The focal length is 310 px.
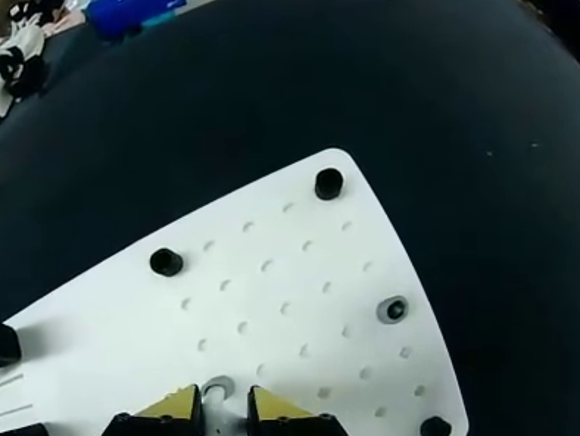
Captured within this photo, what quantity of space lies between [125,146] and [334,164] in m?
0.12

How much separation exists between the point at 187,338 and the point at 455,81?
0.742 ft

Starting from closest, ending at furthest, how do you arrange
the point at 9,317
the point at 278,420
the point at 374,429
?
1. the point at 278,420
2. the point at 374,429
3. the point at 9,317

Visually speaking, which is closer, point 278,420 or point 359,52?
point 278,420

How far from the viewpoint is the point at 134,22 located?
0.85m

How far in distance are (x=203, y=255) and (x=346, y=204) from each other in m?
0.07

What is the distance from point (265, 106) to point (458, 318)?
150mm

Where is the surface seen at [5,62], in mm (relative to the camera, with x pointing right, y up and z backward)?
(-503, 341, -350)

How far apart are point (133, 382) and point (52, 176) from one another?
0.15 metres

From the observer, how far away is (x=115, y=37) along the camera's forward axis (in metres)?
0.85

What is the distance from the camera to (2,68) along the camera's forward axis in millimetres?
346

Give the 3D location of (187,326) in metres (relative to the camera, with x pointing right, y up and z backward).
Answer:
(-0.044, -0.047, -0.125)

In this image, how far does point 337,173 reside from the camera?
13.4 centimetres

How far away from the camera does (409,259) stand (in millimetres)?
140

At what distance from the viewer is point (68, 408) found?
109 millimetres

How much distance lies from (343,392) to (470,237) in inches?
3.91

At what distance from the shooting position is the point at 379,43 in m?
0.19

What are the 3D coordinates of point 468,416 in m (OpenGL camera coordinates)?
(0.097, -0.090, -0.114)

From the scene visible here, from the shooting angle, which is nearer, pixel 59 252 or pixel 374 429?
pixel 374 429

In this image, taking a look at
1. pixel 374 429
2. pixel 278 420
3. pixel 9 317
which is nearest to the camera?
pixel 278 420

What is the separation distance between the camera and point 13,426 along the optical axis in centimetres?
10.2

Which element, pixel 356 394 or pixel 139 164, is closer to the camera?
pixel 356 394

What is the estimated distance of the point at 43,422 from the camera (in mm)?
105
